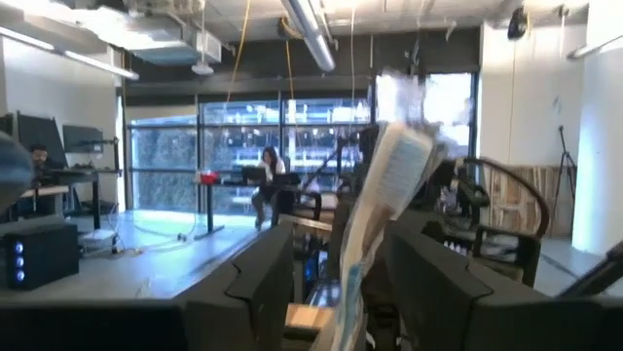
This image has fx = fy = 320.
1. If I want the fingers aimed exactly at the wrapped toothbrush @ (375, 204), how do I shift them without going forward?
right by 1.2 centimetres and up by 0.7 centimetres
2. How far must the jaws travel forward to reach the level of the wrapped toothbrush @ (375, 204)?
0.9 centimetres
